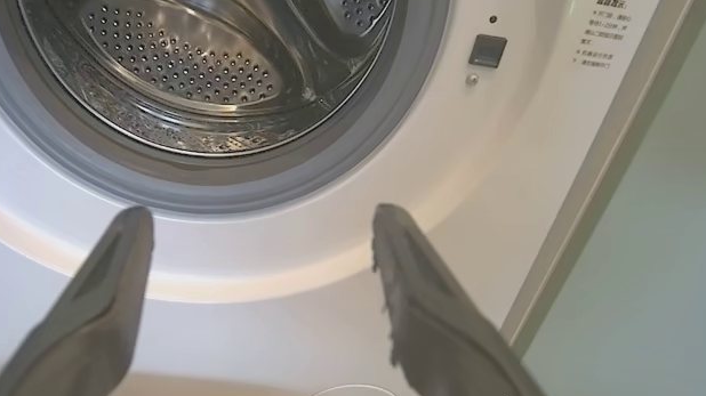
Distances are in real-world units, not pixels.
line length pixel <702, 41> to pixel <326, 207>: 0.294 m
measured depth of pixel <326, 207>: 0.469 m
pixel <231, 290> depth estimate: 0.494 m
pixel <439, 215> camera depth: 0.464 m
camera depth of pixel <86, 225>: 0.445 m
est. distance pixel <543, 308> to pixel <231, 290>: 0.287 m
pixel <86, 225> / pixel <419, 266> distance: 0.423 m
